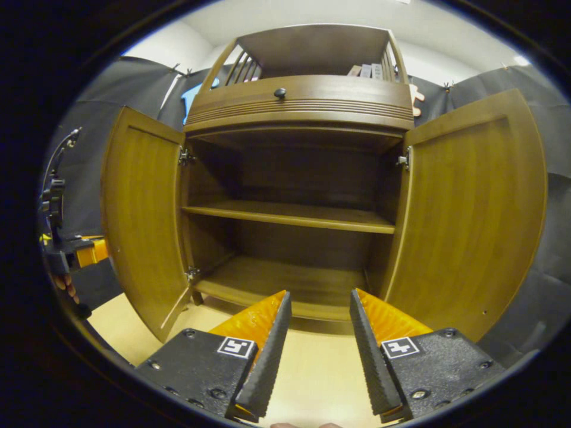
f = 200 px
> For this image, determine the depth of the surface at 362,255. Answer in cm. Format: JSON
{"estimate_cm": 69.7}
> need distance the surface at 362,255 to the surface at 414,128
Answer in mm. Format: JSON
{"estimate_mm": 582}
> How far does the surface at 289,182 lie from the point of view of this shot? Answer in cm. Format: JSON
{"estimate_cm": 68.2}
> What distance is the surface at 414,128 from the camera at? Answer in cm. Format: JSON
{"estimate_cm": 25.6}
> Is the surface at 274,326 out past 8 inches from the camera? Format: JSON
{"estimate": false}
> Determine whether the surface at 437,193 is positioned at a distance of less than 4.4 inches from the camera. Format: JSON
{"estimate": false}
